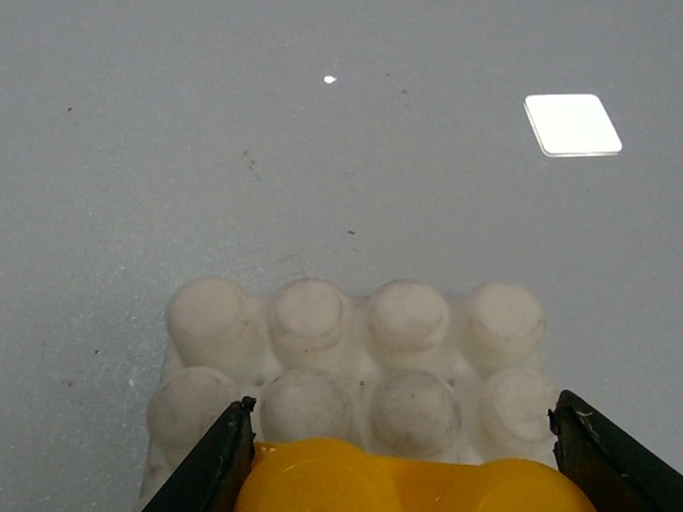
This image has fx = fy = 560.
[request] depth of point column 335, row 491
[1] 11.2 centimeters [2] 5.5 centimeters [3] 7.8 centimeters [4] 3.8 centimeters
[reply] [3]
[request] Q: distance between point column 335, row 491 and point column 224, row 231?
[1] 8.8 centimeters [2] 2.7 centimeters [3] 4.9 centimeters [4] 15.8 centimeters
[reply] [4]
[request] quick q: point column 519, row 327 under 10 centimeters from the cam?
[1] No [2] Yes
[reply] [1]
